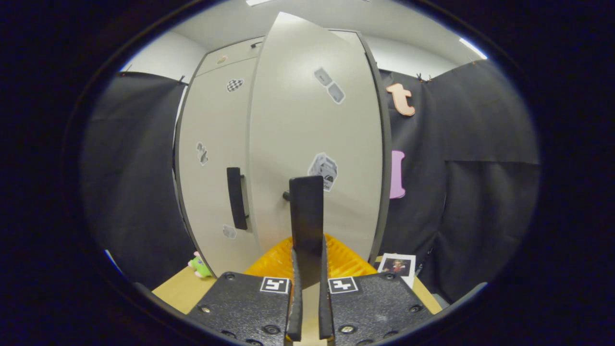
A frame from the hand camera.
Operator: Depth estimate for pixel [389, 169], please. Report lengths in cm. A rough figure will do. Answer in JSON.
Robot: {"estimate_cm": 27}
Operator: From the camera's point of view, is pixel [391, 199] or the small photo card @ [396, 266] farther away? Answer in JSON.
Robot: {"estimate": "pixel [391, 199]"}
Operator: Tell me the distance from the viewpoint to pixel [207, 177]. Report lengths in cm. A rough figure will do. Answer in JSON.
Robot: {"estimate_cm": 31}
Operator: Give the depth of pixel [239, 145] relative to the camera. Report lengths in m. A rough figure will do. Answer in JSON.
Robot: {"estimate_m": 0.29}
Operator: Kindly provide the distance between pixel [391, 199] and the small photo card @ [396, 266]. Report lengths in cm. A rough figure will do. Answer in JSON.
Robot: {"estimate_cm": 45}
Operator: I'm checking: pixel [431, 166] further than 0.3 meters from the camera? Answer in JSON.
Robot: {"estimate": true}
